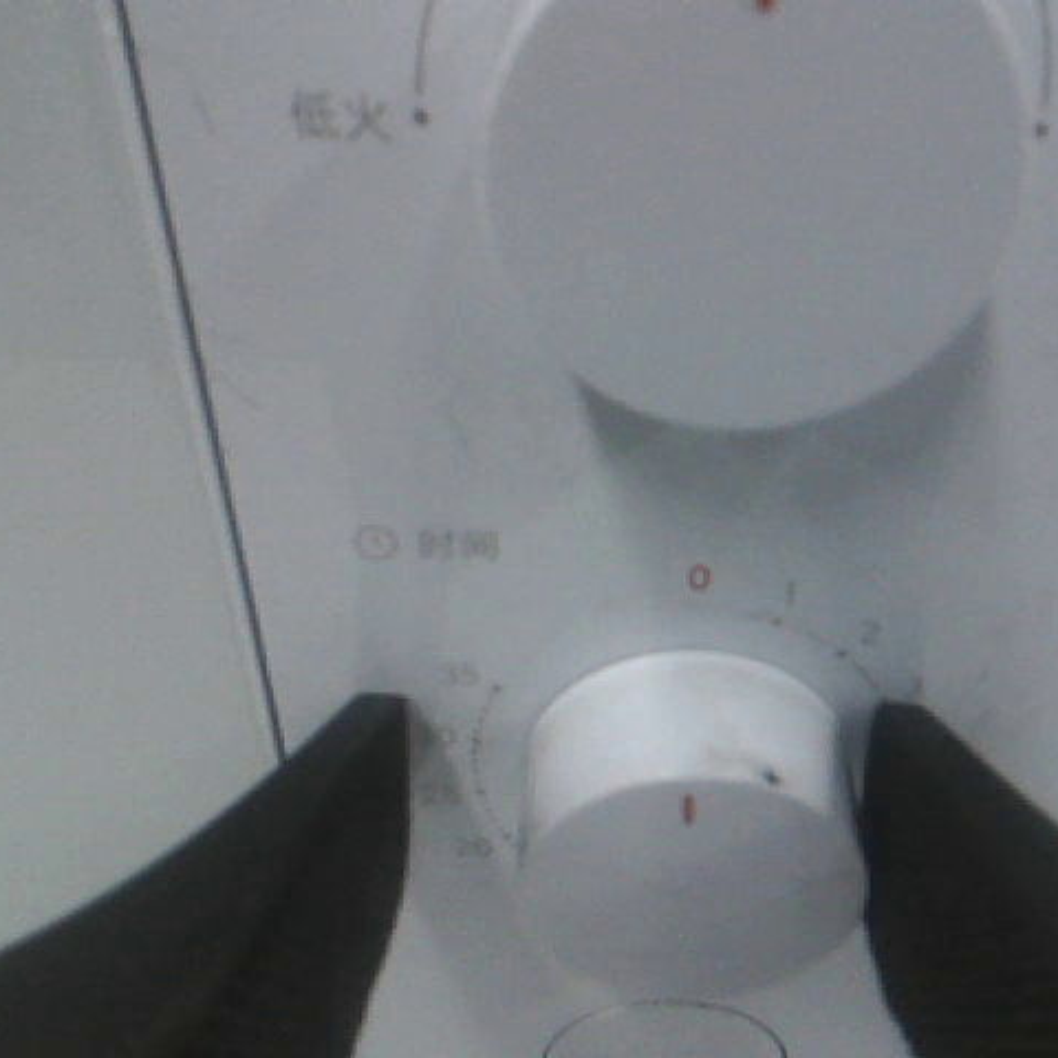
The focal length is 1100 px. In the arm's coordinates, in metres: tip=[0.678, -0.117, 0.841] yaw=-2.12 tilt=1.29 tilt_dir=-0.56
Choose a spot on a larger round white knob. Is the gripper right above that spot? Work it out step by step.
Larger round white knob: at (754, 199)
Spot straight below the gripper: (646, 776)
Error right in the image ≈ 0.003 m
Error up in the image ≈ -0.007 m (measured in the arm's xy plane; from this camera angle, the point appears above the landing spot)
Image right, in the arm's axes = (cos(yaw), sin(yaw)) = (cos(-2.12), sin(-2.12)) = (-0.522, -0.853)
Image up, in the arm's axes = (-sin(yaw), cos(yaw)) = (0.853, -0.522)
Move = error right × image right + error up × image up = 0.003 × (-0.522, -0.853) + (-0.007) × (0.853, -0.522) = (-0.008, 0.001) m
Target = tip + move = (0.678, -0.117) + (-0.008, 0.001) = (0.670, -0.116) m
Distance to move = √((-0.008)² + 0.001²) = 0.008 m
Lined up (within 0.02 m)? 0.008 < 0.02, so yes
